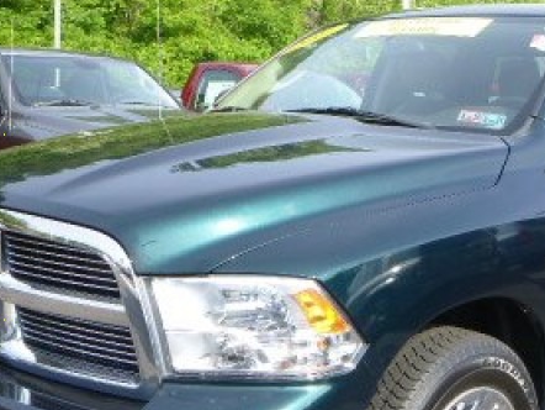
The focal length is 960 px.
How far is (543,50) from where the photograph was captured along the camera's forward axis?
341 cm

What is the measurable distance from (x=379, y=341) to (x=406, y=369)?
144 millimetres

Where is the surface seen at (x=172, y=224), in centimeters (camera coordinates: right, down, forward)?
(-24, 5, 238)

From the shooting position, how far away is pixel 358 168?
2.69 metres

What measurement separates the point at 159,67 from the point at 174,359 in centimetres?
2941

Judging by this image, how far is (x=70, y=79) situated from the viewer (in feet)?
28.7

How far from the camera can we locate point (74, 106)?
8316mm

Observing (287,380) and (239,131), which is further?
(239,131)

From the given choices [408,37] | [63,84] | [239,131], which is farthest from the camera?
[63,84]

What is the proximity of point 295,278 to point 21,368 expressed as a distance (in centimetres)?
82

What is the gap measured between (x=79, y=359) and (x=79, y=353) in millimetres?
18

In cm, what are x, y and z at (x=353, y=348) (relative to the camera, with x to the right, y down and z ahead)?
(20, 35, 237)

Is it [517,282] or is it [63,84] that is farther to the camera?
[63,84]

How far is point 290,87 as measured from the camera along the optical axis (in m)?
4.08

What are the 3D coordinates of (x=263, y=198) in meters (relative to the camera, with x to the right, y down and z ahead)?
(-0.02, -0.02, 2.48)

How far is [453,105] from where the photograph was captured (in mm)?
3417

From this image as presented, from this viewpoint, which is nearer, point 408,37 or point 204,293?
point 204,293

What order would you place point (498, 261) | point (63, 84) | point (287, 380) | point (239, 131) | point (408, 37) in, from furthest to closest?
point (63, 84)
point (408, 37)
point (239, 131)
point (498, 261)
point (287, 380)

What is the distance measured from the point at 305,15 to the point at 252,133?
35.4m

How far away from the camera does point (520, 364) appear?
2.81 meters

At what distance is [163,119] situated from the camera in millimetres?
3946

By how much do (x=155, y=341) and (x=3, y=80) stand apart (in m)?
6.51

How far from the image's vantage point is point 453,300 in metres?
2.61
